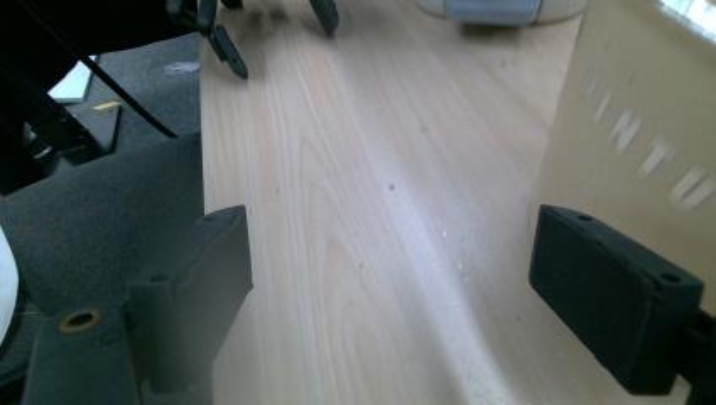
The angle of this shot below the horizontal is 55 deg.
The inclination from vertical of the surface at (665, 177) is 4 deg.
